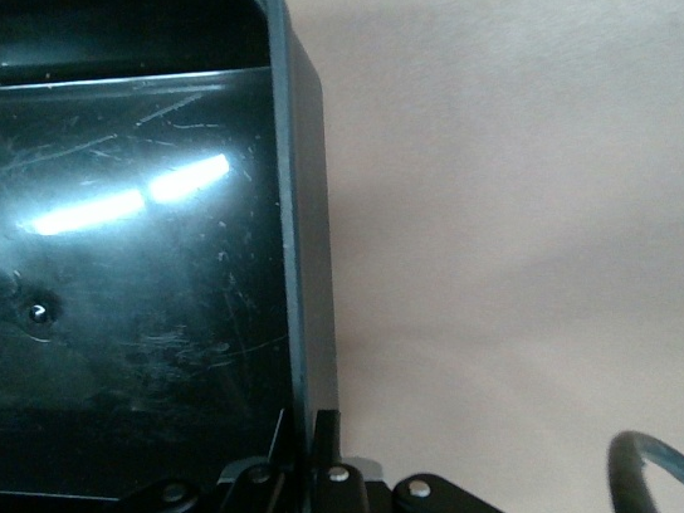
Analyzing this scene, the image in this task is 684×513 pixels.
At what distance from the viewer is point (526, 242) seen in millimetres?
224

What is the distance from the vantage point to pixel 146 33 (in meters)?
0.150

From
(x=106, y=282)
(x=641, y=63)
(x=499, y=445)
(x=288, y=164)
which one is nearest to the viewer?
(x=288, y=164)

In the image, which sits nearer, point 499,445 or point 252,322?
point 252,322

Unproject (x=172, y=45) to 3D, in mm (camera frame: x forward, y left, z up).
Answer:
(165, 58, 72)

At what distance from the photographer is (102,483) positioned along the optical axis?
250 millimetres

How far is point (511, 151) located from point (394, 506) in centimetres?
16.0

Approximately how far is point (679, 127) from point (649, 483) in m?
0.175

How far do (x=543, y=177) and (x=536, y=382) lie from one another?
0.332 ft

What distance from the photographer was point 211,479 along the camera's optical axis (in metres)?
0.241

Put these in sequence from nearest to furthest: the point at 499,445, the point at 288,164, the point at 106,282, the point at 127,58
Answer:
the point at 288,164 → the point at 127,58 → the point at 106,282 → the point at 499,445

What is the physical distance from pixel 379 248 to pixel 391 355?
5.6 centimetres

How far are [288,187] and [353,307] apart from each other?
0.449ft

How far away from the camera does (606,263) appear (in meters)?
0.223

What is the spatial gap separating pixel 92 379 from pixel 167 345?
0.149 ft

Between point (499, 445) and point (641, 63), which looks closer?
point (641, 63)

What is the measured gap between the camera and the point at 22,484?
256 mm

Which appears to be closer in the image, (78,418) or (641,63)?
(641,63)

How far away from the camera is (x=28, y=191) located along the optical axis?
224mm

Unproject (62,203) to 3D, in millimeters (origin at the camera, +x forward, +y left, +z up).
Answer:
(224, 129, 25)

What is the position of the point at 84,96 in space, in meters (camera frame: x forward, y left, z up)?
(0.208, 0.111, 0.069)

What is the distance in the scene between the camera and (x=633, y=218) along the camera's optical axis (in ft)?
0.711

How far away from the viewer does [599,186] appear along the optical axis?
0.215 meters
